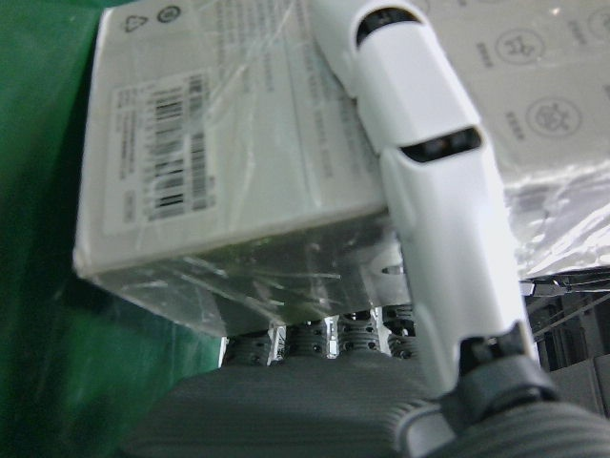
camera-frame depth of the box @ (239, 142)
Its depth is about 3.9 in.

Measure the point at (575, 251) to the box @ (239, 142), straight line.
Just about 4.3 in.

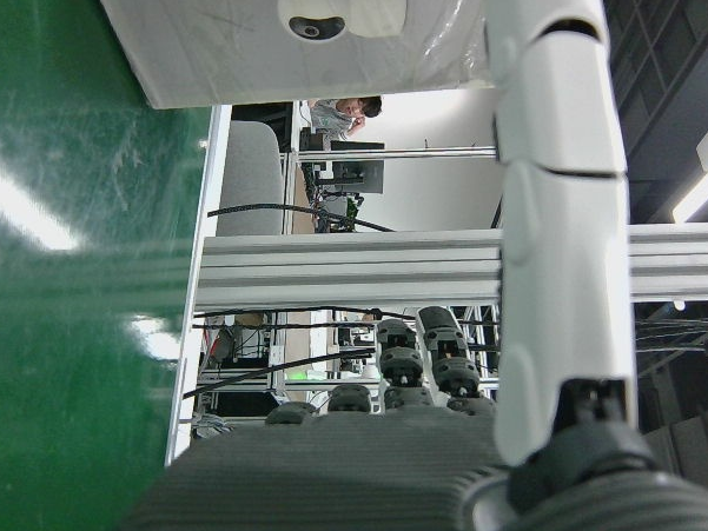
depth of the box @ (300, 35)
Its depth is about 8.6 in.

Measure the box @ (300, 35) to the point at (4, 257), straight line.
Just about 5.4 in.

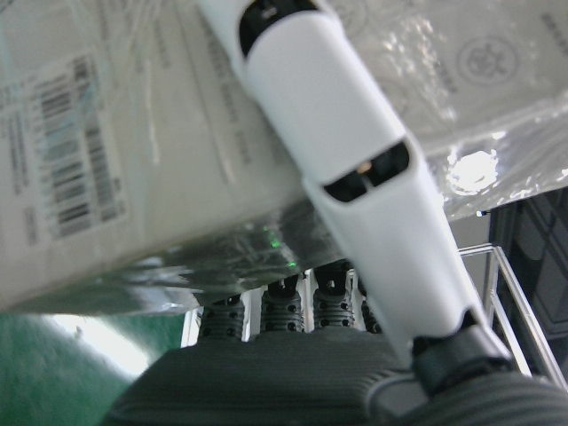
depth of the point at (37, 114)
Its depth is about 3.9 in.

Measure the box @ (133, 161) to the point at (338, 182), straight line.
Just about 1.8 in.

